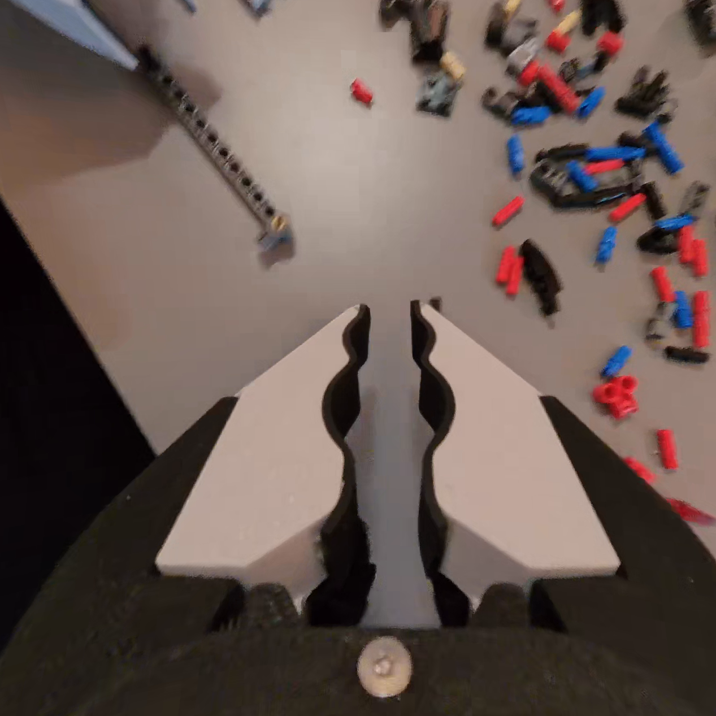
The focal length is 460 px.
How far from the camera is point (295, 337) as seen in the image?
0.618ft

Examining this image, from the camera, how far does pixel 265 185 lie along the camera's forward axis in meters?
0.197

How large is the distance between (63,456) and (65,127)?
20.6cm

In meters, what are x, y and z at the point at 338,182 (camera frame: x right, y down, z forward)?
(-0.008, -0.076, 0.196)

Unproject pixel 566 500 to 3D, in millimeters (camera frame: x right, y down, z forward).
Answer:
(34, 23, 71)

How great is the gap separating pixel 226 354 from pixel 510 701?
6.37 inches

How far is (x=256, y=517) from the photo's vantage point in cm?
7.1

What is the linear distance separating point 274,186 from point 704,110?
197mm

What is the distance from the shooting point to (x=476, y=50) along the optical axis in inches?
7.94

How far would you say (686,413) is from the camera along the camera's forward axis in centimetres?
17.9

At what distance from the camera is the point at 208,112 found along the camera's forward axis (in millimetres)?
201

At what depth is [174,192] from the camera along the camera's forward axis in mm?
197

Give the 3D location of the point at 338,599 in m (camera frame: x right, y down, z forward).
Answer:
(-0.007, 0.091, 0.174)

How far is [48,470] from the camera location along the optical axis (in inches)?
12.07

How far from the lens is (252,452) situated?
82 mm

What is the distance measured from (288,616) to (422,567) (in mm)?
131
